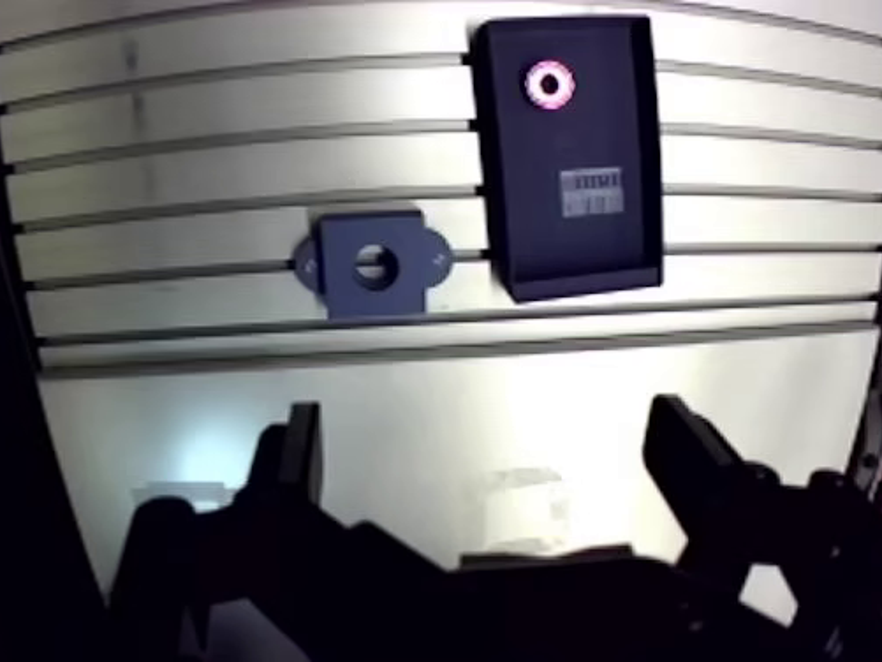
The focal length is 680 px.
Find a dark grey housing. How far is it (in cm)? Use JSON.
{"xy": [338, 282], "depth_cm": 49.5}
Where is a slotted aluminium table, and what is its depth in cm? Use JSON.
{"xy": [154, 178], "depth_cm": 48.8}
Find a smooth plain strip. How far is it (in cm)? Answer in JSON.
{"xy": [504, 379], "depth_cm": 54.2}
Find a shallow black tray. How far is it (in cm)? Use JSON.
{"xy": [578, 229], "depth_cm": 50.1}
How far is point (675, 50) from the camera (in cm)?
45.5
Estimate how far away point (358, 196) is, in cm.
50.2
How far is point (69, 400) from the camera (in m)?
0.538
